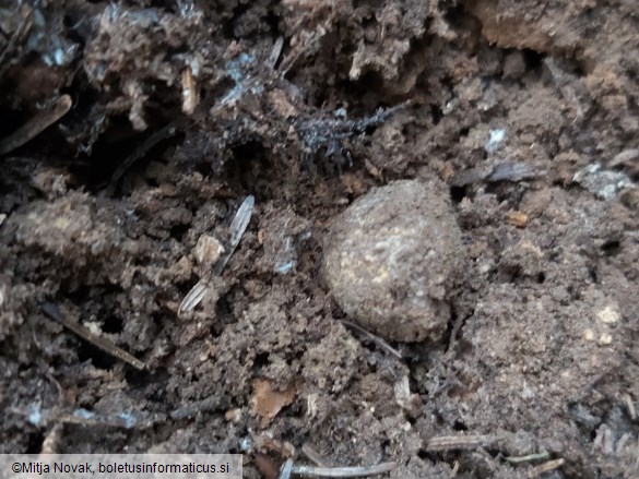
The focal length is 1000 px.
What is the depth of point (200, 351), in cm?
15.2
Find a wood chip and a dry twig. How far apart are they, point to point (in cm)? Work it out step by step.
Wood chip: pixel (271, 398), depth ≈ 15.4 cm
Dry twig: pixel (92, 336), depth ≈ 14.7 cm
Gap in the image plane ≈ 2.8 cm
Depth gap = 15.4 - 14.7 = 0.7 cm
Straight-line distance = √(gap in the image plane² + depth gap²) = √(2.8² + 0.7²) = 2.9 cm
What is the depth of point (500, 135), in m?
0.164
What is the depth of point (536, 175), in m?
0.162
